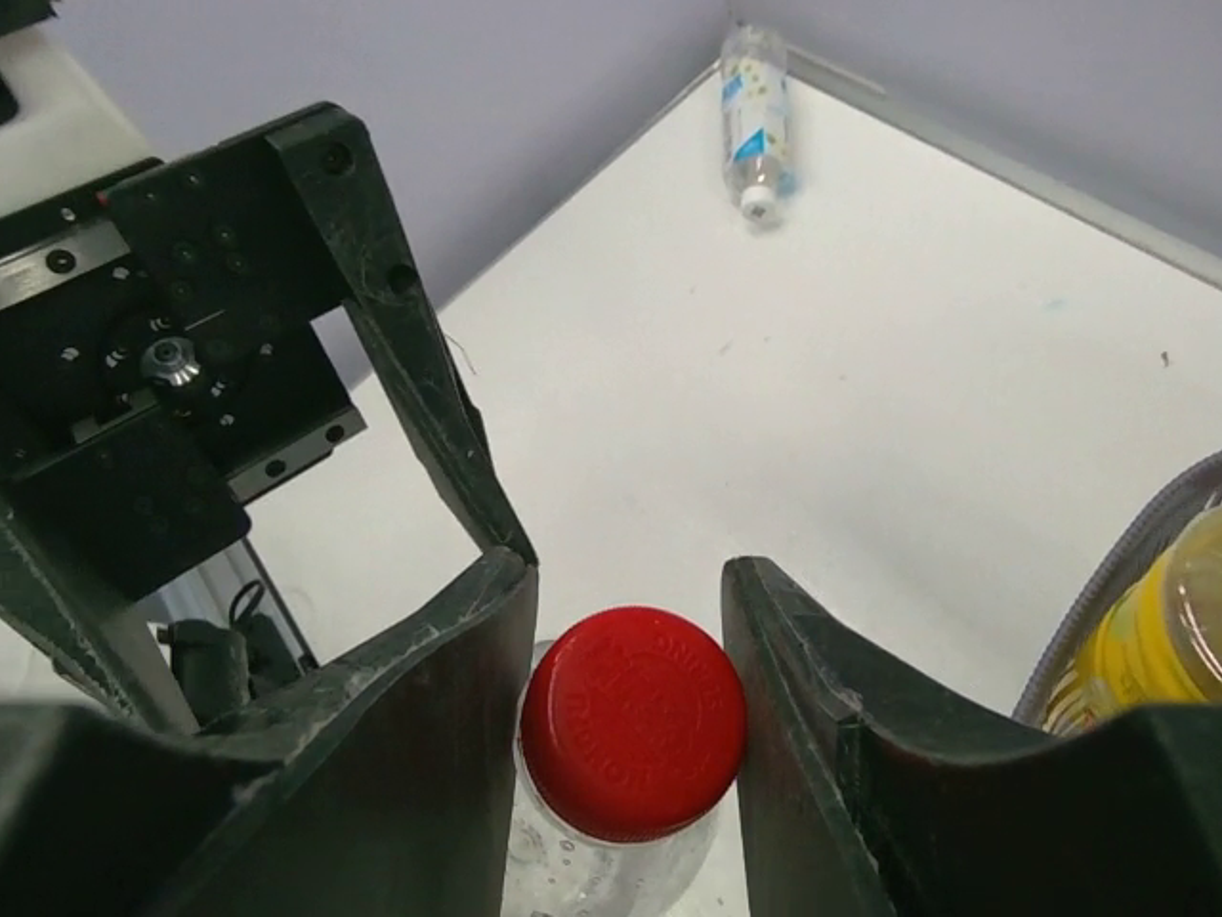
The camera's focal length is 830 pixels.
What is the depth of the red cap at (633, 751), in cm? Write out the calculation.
True size: about 3.1 cm
Endpoints: (633, 608), (633, 841)
Size in pixels = 841 - 608 = 233 px
Depth = focal length * true size / size in pixels = 830 * 3.1 / 233 = 11.0 cm
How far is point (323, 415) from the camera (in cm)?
25.3
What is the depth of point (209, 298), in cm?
20.7
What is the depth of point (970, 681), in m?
0.533
